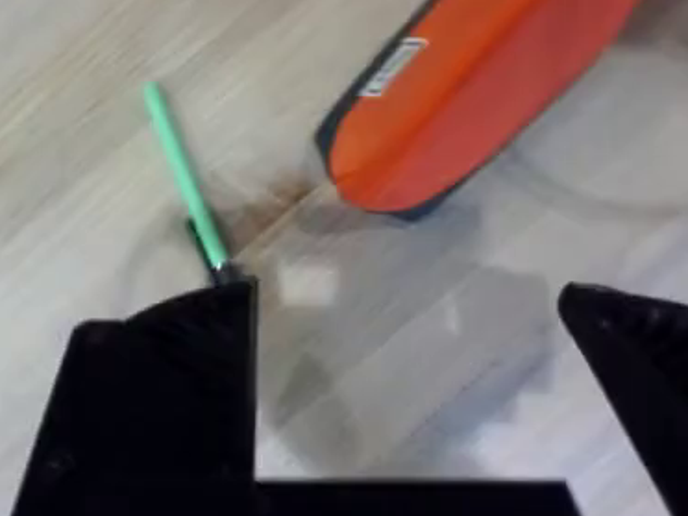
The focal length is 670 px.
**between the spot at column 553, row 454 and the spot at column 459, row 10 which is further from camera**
The spot at column 553, row 454

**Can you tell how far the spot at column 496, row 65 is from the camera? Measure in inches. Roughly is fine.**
12in

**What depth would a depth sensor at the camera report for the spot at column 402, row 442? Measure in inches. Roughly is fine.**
15in

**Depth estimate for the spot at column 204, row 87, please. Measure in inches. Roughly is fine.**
15in

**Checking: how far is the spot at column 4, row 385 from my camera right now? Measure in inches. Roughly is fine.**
15in

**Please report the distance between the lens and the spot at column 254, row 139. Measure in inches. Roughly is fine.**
15in

